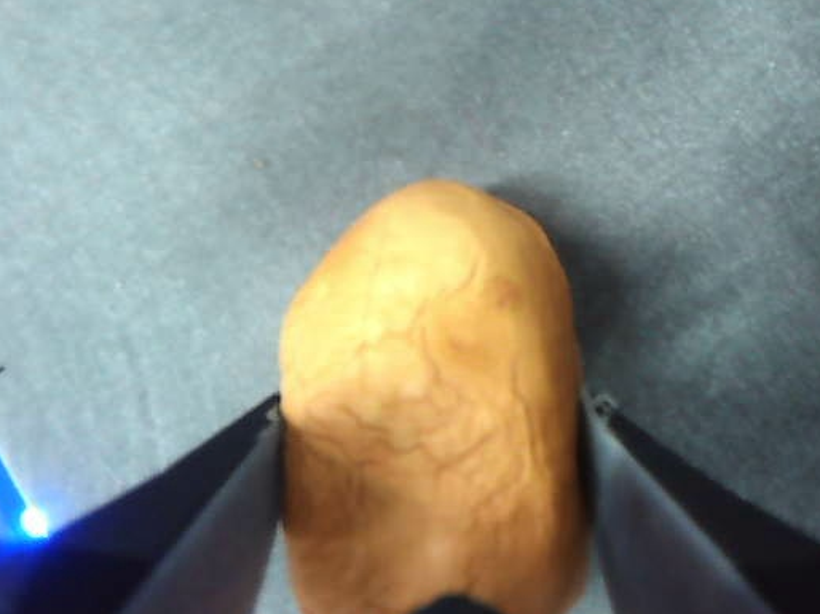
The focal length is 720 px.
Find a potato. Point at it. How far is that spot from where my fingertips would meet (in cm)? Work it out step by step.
Where the fingertips would meet: pixel (444, 412), depth ≈ 13.4 cm
Potato: pixel (429, 362), depth ≈ 10.5 cm
Forward = object depth - fingertip depth = 10.5 - 13.4 = -2.9 cm
Right of the fingertips ≈ -0.2 cm
Down from the fingertips ≈ -1.3 cm
Straight-line distance = √(forward² + right² + down²) = √((-2.9)² + (-0.2)² + (-1.3)²) = 3.2 cm
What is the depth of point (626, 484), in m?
0.107
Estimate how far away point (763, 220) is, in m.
0.155
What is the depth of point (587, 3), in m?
0.160
